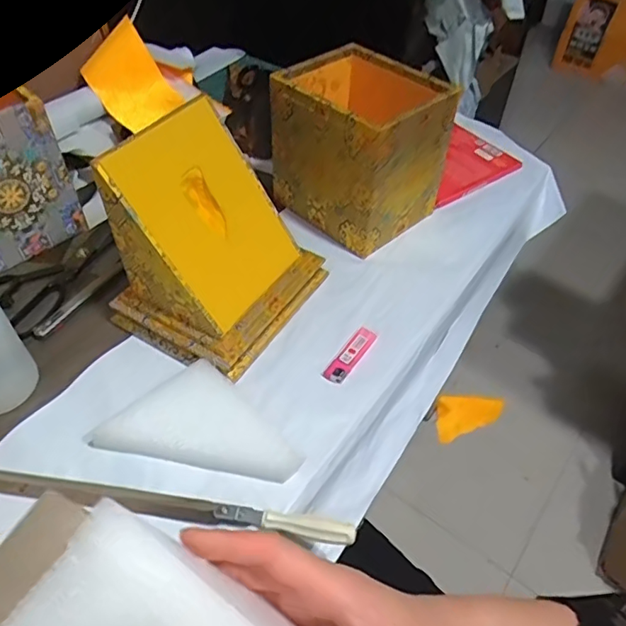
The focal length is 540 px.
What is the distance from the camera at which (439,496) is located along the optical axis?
1213 mm

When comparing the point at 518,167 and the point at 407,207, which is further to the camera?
the point at 518,167

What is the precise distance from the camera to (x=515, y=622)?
32.1cm

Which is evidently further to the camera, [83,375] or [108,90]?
[108,90]

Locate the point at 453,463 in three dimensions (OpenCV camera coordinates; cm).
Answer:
(33.5, 35.9, 127.5)

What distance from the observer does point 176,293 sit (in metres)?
0.530

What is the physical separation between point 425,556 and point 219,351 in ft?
2.632

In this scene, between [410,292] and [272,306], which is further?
[410,292]

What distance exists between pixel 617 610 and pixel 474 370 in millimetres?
1086

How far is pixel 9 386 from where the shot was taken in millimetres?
521

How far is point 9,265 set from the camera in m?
0.663

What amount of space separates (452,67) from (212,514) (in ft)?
4.547

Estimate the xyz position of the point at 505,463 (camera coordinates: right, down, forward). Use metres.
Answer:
(0.462, 0.361, 1.285)

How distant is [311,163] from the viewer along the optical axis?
2.165ft

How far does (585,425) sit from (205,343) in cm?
119.8

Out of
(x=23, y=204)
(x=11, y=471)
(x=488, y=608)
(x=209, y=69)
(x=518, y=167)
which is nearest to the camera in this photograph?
(x=488, y=608)

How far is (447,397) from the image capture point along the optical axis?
138.1cm

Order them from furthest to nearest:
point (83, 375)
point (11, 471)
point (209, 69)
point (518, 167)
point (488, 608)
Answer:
1. point (209, 69)
2. point (518, 167)
3. point (83, 375)
4. point (11, 471)
5. point (488, 608)

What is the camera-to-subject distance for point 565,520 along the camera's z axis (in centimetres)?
121.0

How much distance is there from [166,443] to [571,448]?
1.136 meters

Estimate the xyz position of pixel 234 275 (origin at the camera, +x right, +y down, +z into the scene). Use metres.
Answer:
(-0.083, -0.040, 0.561)

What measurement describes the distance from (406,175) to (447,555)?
2.788ft

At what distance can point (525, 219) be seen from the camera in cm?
82.2
